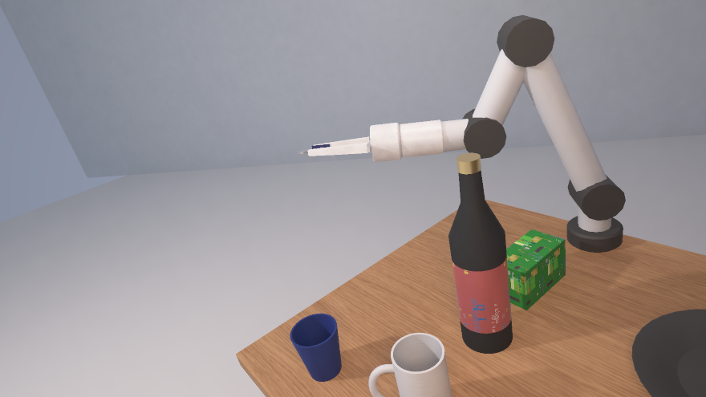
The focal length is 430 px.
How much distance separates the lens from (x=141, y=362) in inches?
70.03

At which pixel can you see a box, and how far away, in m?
[534,266], 0.688 m

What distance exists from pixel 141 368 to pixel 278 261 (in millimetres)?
787

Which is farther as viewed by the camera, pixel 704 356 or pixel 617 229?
pixel 617 229

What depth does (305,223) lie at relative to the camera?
8.591ft

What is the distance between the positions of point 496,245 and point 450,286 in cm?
25.4

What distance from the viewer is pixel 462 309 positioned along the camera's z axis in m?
0.634

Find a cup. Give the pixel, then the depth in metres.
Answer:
[322,354], 0.629 metres

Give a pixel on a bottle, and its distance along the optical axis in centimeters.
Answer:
(480,265), 57.6 centimeters

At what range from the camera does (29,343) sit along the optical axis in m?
2.075

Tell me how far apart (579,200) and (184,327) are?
173.6 cm

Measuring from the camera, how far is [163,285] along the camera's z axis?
90.88 inches

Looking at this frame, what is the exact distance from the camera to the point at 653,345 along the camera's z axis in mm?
578

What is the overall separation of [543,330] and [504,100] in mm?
374

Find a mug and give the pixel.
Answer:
(416, 359)

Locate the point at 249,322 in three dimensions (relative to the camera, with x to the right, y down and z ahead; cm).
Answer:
(-44.8, 53.7, 186.3)

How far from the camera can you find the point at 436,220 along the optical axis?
2311mm

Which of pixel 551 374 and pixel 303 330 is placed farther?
pixel 303 330

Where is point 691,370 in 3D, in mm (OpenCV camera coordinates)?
(430, 219, 546)

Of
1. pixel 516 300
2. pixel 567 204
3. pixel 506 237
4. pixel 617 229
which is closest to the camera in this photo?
pixel 516 300

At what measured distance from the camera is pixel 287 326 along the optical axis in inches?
31.30
